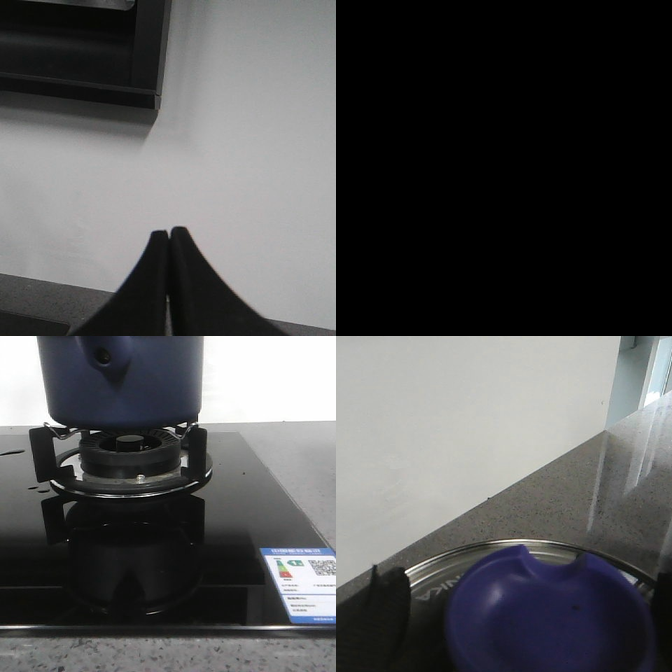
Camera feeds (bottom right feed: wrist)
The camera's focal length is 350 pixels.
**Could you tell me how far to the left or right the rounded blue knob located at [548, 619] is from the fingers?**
0.2 inches right

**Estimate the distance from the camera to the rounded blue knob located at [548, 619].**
4.4 inches

